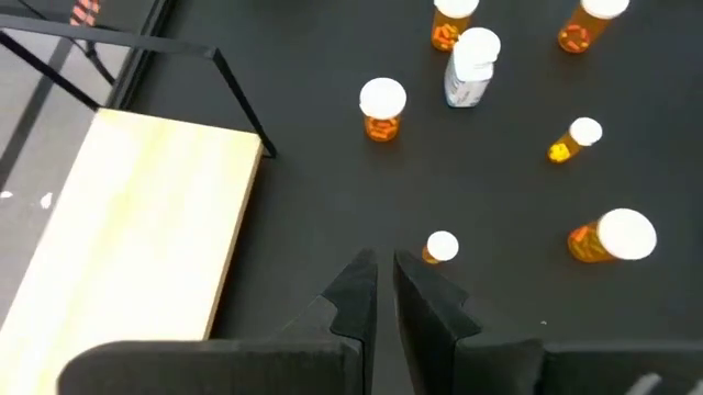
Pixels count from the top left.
1. As seen in the frame, should the white bottle seen at <477, 47> be carried up or down to reach the cap seen at <626, 228>?
Down
2. To reach the cap seen at <626, 228>, which way would the white bottle seen at <477, 47> need to slide across the image, right or left?
Right
